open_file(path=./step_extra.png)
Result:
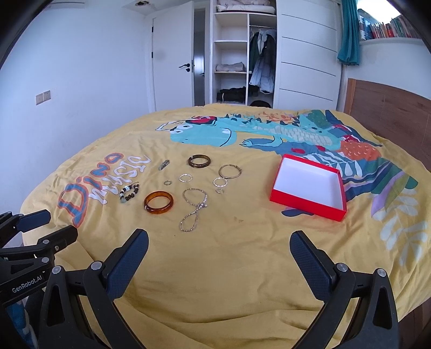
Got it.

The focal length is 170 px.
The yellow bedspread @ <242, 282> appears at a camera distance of 9.3 inches.
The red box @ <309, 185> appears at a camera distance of 17.5 inches.
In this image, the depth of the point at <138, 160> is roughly 22.1 inches.
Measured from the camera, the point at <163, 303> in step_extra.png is 7.8 inches away.
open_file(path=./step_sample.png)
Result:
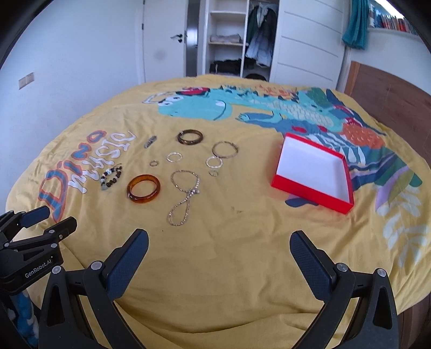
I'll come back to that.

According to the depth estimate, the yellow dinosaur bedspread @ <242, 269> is 8.9 inches from the camera.
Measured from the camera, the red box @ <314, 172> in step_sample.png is 15.5 inches away.
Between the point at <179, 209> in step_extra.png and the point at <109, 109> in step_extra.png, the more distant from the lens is the point at <109, 109> in step_extra.png.
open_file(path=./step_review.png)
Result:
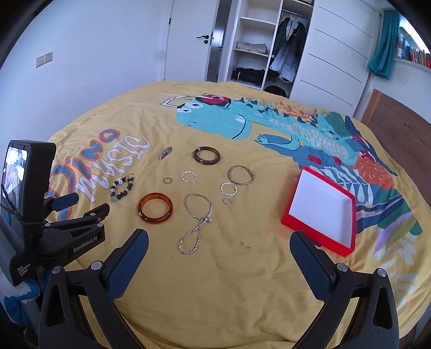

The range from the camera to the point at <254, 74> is 55.8 inches.
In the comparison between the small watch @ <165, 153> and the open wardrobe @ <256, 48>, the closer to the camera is the small watch.
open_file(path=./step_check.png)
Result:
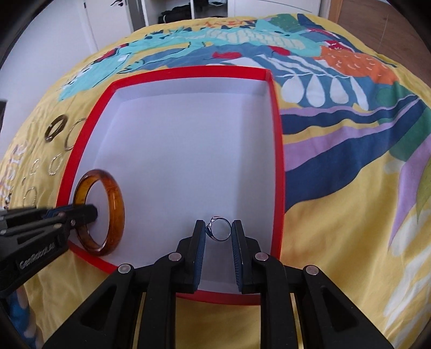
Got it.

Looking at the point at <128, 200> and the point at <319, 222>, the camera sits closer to the point at <319, 222>.
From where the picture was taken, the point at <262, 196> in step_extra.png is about 16.3 inches away.
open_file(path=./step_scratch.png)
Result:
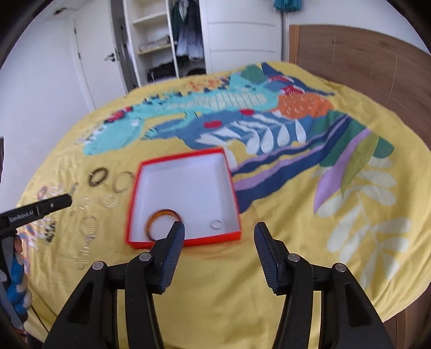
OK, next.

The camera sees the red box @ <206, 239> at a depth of 9.9 inches.
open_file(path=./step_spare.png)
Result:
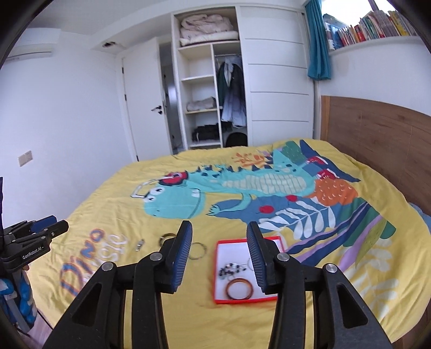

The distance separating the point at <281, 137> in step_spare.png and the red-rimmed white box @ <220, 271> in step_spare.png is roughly 60.2 inches.
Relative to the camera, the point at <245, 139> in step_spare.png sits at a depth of 81.3 inches.
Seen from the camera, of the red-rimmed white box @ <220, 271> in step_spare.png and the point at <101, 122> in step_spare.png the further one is the point at <101, 122> in step_spare.png.
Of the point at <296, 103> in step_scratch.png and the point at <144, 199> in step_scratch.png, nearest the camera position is the point at <144, 199> in step_scratch.png.
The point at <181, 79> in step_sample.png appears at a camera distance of 42.9 inches.
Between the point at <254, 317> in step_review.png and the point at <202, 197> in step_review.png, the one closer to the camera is the point at <254, 317> in step_review.png.
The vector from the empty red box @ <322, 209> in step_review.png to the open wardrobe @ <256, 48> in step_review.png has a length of 65.0 inches.
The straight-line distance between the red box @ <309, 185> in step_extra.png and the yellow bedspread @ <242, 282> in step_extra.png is 13.7 inches.
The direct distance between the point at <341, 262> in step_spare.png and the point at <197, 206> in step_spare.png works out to 24.5 inches.
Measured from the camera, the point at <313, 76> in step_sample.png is 47.4 inches away.
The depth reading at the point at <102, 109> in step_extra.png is 56.1 inches.
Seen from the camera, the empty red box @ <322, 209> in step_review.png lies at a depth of 15.3 inches.
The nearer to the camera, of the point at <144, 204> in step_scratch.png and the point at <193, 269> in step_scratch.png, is the point at <193, 269> in step_scratch.png.
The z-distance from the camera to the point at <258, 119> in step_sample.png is 23.0 inches.
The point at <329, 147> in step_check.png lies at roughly 5.7 inches from the camera.
